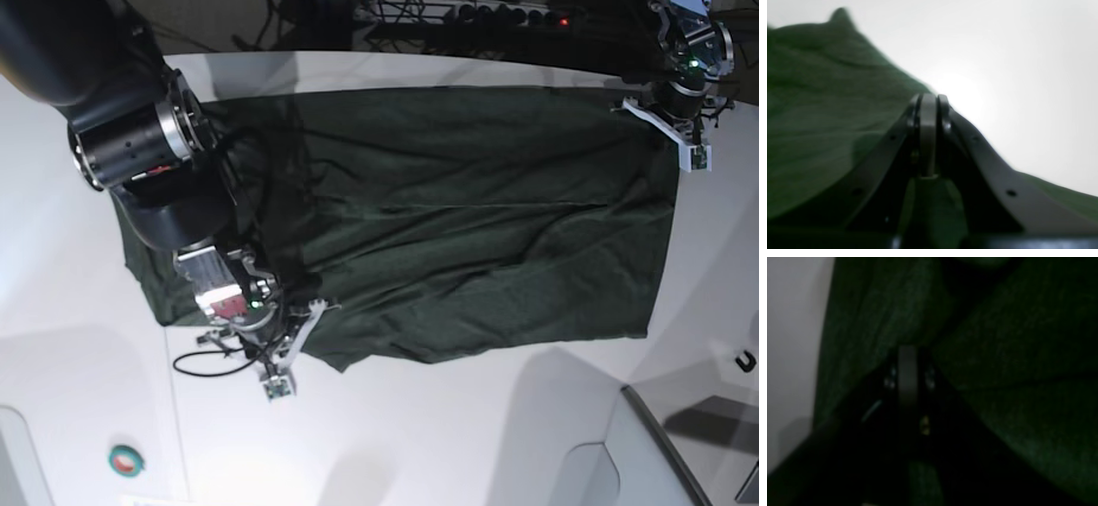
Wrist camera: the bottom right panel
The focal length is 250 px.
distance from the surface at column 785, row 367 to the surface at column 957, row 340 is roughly 0.082 metres
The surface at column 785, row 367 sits 0.111 metres from the camera.
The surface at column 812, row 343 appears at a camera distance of 0.109 metres.
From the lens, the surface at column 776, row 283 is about 0.111 metres away.
